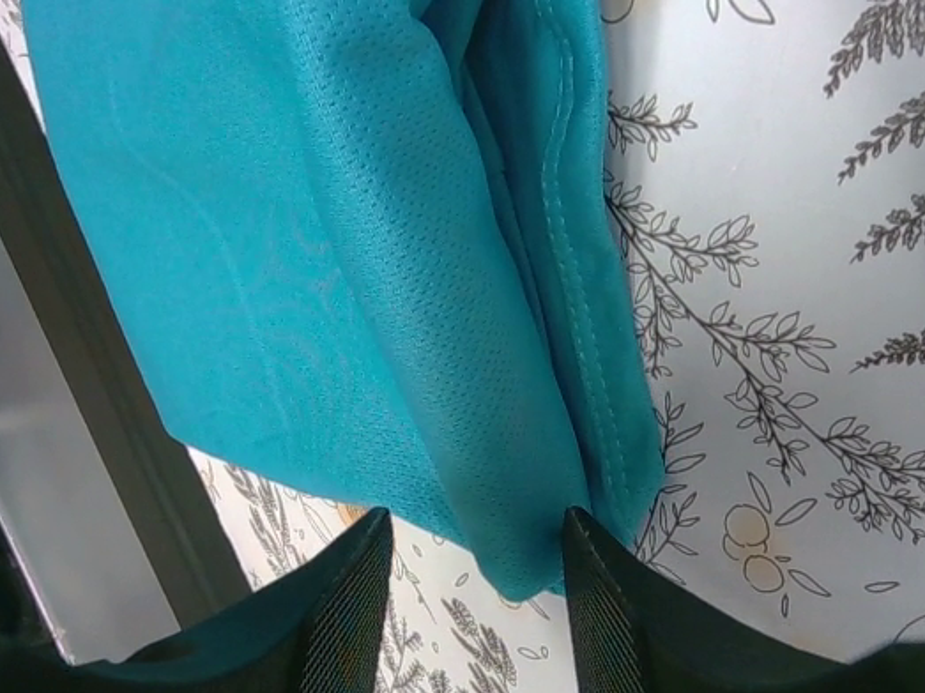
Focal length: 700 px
1. To center the gripper on the teal cloth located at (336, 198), go left or right?
left
2. What distance along the pointing axis separates the jaws from the teal cloth? Report lengths in centimeters. Just the number.
1.9
